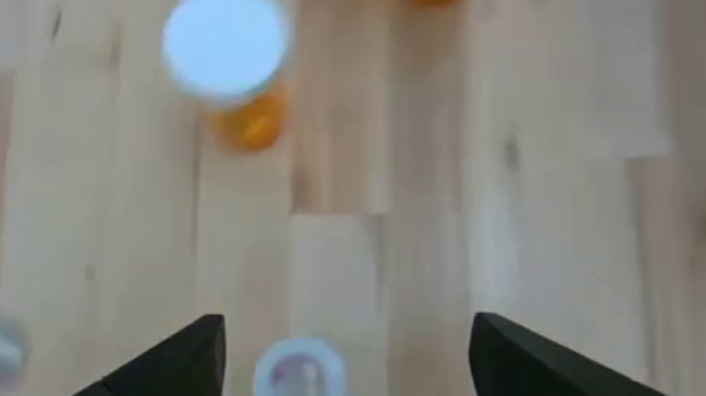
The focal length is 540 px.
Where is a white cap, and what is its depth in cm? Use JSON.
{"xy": [226, 23], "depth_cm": 19.3}
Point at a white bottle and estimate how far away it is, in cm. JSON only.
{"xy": [300, 369], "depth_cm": 23.5}
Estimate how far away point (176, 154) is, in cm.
25.6
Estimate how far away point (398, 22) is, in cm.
26.4
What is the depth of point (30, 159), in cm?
25.8
